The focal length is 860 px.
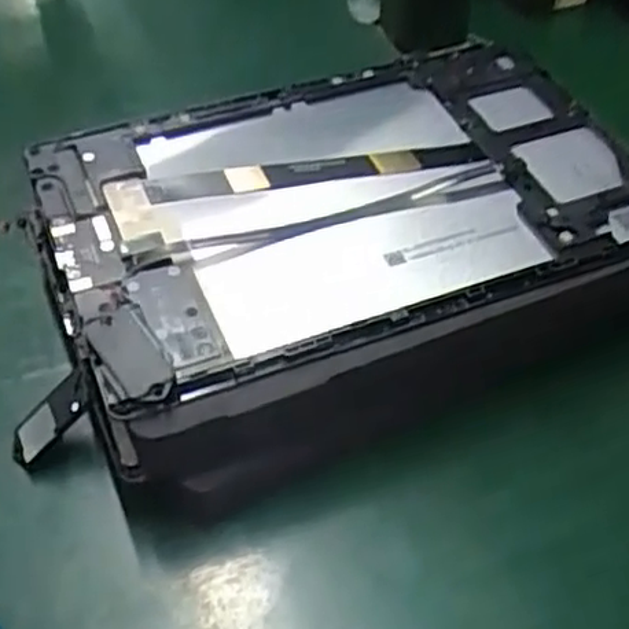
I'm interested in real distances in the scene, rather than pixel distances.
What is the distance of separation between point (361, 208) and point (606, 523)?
0.155 m

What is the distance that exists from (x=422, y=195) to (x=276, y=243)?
0.217ft

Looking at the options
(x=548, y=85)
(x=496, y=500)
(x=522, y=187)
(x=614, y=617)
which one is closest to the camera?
(x=614, y=617)

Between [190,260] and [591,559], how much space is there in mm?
184

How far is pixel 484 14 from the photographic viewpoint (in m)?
0.552

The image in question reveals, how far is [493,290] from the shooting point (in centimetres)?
32.2

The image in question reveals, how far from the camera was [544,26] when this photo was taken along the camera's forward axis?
22.34 inches

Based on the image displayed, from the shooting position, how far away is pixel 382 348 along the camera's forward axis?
306 millimetres

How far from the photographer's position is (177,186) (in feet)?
1.158

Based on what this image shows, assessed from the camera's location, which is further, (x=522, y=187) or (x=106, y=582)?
(x=522, y=187)

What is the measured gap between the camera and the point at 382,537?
1.009 ft

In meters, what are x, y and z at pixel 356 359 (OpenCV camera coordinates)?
(0.015, 0.016, 0.304)

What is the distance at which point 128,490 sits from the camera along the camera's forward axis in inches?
12.05

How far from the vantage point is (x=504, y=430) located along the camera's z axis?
340mm

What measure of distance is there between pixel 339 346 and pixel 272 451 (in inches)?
1.75

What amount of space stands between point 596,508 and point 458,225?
12.2 cm

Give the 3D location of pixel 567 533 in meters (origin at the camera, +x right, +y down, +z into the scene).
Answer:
(0.094, 0.081, 0.311)

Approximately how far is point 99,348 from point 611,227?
0.665 ft

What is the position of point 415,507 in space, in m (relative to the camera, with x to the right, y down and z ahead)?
(0.038, 0.072, 0.316)

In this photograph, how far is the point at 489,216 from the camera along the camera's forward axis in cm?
34.8

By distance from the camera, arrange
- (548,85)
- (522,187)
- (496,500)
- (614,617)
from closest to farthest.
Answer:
(614,617)
(496,500)
(522,187)
(548,85)

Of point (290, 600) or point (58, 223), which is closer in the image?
point (290, 600)
